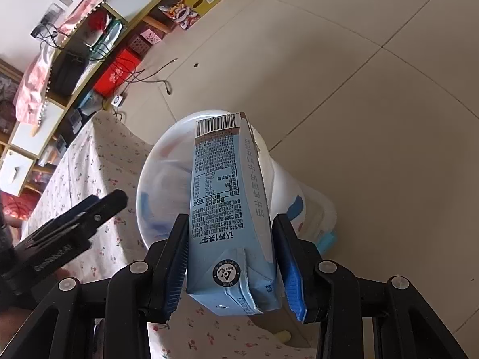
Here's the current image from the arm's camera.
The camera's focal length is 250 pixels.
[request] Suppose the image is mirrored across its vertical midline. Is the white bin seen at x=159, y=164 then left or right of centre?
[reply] right
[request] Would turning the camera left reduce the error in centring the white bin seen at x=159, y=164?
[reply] yes
